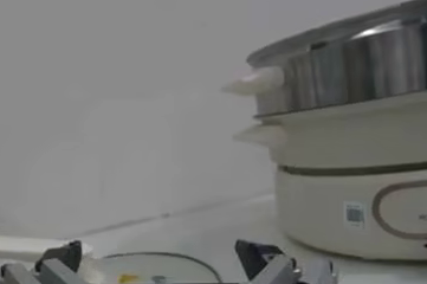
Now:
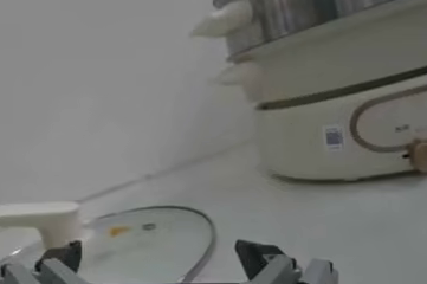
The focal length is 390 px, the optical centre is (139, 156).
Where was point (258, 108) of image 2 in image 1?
[282, 169]
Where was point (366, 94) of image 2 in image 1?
[392, 176]
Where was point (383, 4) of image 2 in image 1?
[418, 92]
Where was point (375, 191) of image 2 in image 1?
[393, 276]
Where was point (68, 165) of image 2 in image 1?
[87, 194]
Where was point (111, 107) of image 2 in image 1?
[137, 143]
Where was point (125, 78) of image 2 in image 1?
[154, 117]
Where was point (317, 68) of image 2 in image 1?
[344, 143]
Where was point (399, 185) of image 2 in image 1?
[418, 273]
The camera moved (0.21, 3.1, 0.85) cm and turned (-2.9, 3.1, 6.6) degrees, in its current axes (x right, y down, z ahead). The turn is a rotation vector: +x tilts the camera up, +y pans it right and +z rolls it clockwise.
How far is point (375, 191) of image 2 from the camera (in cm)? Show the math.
Same point in image 1: (393, 276)
Lens distortion: small
Corrected for the turn = (393, 276) rotated by (2.9, -3.1, -6.6) degrees = (371, 224)
Shift in y = 224 - 191 = 33 px
Pixels from centre = 224 - 156 = 68 px
Depth = (focal length * move down - pixels from centre * move ahead) / shift = (390 * 3.1 - 68 * 0.85) / 33 = (1209 - 57.8) / 33 = 1151.2 / 33 = 34.9 cm
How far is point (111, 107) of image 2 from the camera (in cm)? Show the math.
Same point in image 1: (137, 143)
Lens distortion: small
Corrected for the turn = (137, 143) rotated by (2.9, -3.1, -6.6) degrees = (113, 125)
Shift in y = 125 - 107 = 18 px
Pixels from centre = 125 - 156 = -31 px
Depth = (focal length * move down - pixels from centre * move ahead) / shift = (390 * 3.1 - (-31) * 0.85) / 18 = (1209 - (-26.35)) / 18 = 1235.35 / 18 = 68.6 cm
